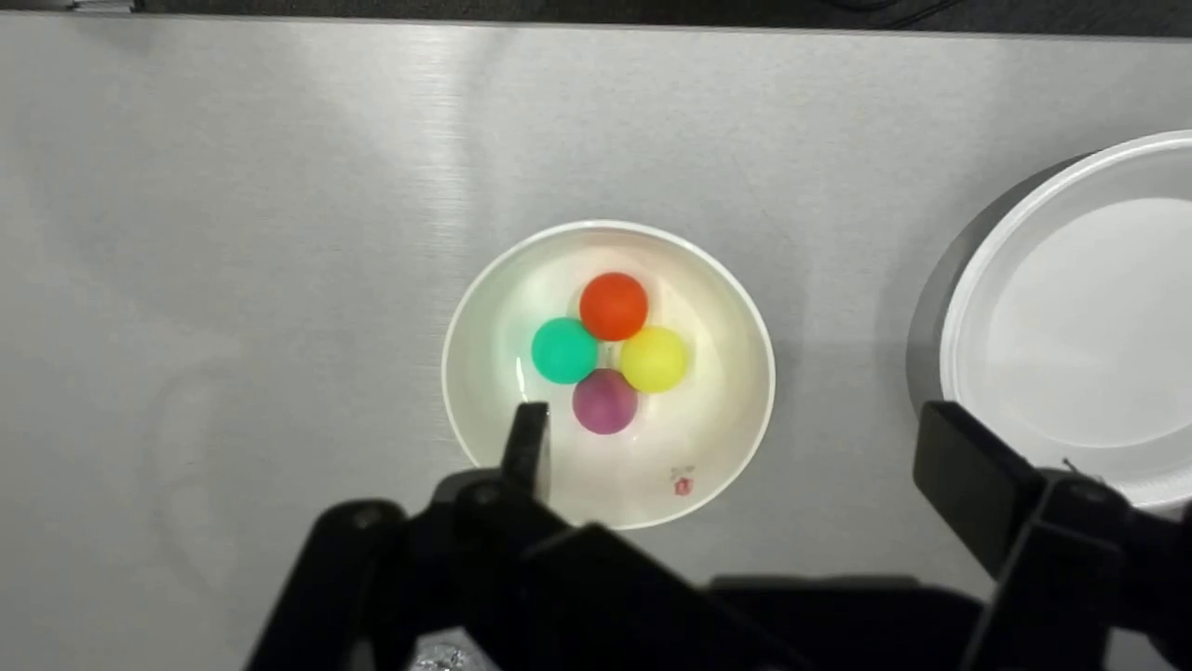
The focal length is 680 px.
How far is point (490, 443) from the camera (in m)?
0.40
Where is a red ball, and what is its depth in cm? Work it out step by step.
Position in the image: (614, 306)
Edges: (579, 306), (648, 306)
Size in the image = 648 - 579 = 69 px
Actual size ≈ 3.9 cm
Depth = focal length · actual size / size in the image = 680 · 3.9 / 69 = 38.4 cm
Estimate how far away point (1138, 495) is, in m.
0.42
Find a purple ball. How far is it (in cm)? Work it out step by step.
Position in the image: (605, 402)
Edges: (584, 380), (625, 427)
Size in the image = √((625 - 584)² + (427 - 380)²) = 62 px
Actual size ≈ 3.7 cm
Depth = focal length · actual size / size in the image = 680 · 3.7 / 62 = 40.6 cm
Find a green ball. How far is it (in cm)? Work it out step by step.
Position in the image: (565, 351)
Edges: (540, 326), (585, 377)
Size in the image = √((585 - 540)² + (377 - 326)²) = 68 px
Actual size ≈ 3.9 cm
Depth = focal length · actual size / size in the image = 680 · 3.9 / 68 = 39.0 cm
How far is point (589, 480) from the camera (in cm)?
41.4
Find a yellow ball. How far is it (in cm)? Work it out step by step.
Position in the image: (655, 361)
Edges: (628, 381), (681, 339)
Size in the image = √((681 - 628)² + (381 - 339)²) = 68 px
Actual size ≈ 3.9 cm
Depth = focal length · actual size / size in the image = 680 · 3.9 / 68 = 39.0 cm
